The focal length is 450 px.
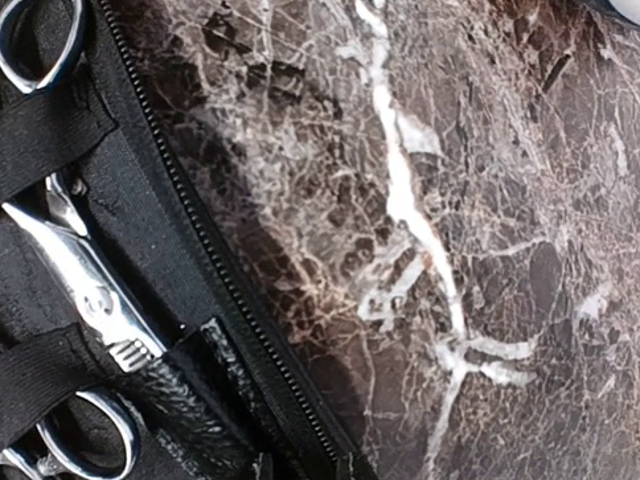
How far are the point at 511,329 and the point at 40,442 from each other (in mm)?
126

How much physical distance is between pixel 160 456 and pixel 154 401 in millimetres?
18

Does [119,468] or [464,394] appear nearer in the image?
[119,468]

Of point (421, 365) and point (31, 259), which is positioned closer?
point (31, 259)

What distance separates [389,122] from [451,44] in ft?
0.093

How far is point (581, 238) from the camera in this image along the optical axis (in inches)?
4.59

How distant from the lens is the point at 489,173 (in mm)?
111

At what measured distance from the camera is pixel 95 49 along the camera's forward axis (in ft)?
0.280

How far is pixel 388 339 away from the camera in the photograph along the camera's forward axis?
4.35 inches

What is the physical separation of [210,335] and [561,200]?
0.324ft

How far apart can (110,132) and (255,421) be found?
0.241 ft

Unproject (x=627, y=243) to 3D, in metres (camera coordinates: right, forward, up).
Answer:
(0.096, 0.120, -0.001)

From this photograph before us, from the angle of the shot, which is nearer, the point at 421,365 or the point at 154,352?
the point at 154,352

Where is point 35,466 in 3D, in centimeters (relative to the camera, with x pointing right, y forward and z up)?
(-7.0, 8.7, -5.6)

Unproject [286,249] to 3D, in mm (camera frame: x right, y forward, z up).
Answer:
(-8, 105, -2)

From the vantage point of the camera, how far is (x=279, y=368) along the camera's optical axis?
99 mm

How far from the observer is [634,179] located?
0.388 ft

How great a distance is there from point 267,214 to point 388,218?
29 mm

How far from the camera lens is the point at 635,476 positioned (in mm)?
131

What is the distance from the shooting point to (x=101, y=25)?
0.085m

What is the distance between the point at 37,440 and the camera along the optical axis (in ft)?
0.291
